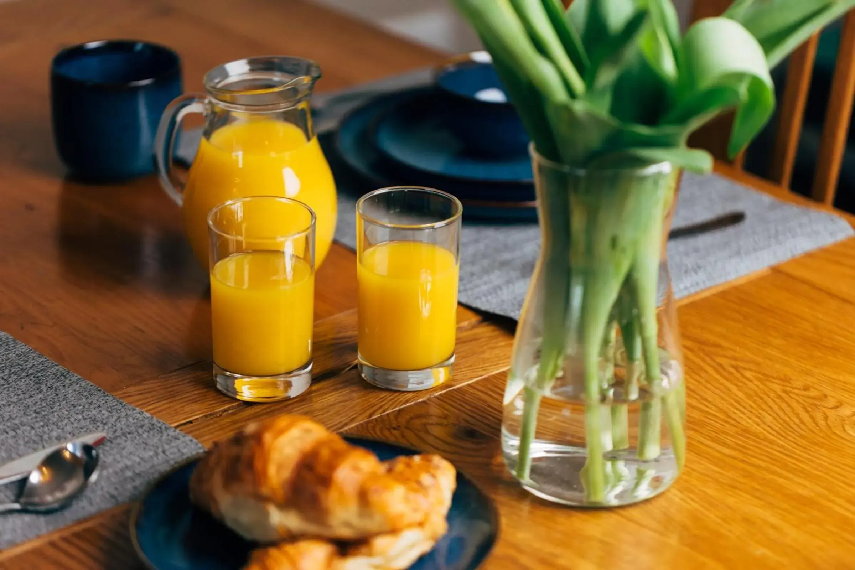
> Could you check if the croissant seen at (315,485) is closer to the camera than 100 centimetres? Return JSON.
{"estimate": true}
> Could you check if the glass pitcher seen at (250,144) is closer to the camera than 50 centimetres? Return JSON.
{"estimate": false}
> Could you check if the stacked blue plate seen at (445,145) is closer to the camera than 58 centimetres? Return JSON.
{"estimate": false}
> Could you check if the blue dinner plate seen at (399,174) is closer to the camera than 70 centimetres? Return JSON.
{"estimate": false}
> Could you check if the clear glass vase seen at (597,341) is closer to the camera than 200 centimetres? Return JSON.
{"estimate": true}
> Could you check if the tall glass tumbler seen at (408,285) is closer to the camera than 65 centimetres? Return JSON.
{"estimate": false}
